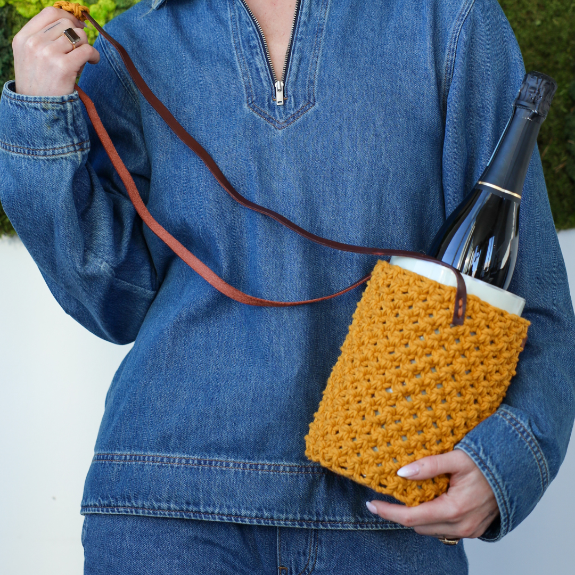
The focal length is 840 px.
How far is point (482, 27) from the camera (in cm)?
95.8
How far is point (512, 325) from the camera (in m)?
0.815
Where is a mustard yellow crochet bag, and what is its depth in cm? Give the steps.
Position in the image: (410, 382)
Opposite edges: (346, 476), (471, 295)
Apparent size = √((471 - 346)² + (476 - 295)²) = 220 px
Physical size ≈ 21.1 cm
Depth = focal length · physical size / apparent size = 840 · 21.1 / 220 = 80.6 cm
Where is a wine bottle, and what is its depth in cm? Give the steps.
Position in the image: (498, 195)
Opposite edges: (467, 273), (543, 74)
Apparent size = √((543 - 467)² + (273 - 74)²) = 213 px
Physical size ≈ 21.9 cm
Depth = focal length · physical size / apparent size = 840 · 21.9 / 213 = 86.4 cm
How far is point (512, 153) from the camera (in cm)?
85.6
